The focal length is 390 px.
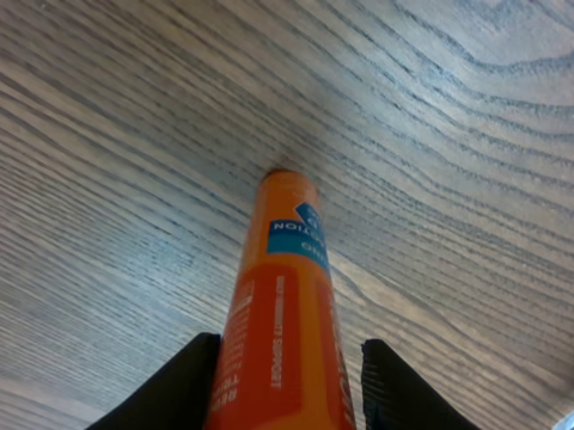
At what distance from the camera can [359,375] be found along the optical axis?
210 millimetres

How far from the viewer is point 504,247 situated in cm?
17.7

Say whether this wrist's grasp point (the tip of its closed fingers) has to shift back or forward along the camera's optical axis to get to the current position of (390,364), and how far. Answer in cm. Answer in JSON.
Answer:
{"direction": "back", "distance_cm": 1.9}

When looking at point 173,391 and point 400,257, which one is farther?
point 400,257

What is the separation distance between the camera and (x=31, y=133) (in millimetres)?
159

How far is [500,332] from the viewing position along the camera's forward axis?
0.643 feet

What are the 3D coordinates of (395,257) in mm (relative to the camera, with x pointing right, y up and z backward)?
(50, -20, -179)

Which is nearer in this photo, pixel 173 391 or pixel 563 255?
pixel 173 391

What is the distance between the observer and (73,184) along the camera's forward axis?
16.8 cm

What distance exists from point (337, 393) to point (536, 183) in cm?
14.4

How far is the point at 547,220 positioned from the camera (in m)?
0.17

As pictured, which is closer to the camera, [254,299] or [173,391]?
[173,391]

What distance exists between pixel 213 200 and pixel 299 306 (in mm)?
96

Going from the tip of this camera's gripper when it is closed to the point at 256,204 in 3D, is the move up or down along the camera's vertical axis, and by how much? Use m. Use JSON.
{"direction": "up", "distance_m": 0.038}

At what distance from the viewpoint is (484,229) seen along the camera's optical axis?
0.17m

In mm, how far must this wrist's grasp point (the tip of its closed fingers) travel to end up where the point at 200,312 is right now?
109

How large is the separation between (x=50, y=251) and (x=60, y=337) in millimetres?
52

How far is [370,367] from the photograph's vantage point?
0.09 m

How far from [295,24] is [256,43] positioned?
0.052 feet

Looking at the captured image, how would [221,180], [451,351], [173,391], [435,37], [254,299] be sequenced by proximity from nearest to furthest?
[173,391], [254,299], [435,37], [221,180], [451,351]

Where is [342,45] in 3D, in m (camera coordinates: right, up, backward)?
(0.021, 0.063, -0.144)

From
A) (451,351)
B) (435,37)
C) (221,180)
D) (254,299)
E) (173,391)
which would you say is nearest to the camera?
(173,391)

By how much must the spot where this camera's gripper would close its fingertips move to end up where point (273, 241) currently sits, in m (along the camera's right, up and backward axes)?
(-0.004, 0.027, -0.014)

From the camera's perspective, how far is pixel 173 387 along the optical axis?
66mm

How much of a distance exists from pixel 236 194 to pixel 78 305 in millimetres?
102

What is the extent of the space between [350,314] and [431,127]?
0.10 m

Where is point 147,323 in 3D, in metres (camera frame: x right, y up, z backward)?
(-0.071, -0.055, -0.197)
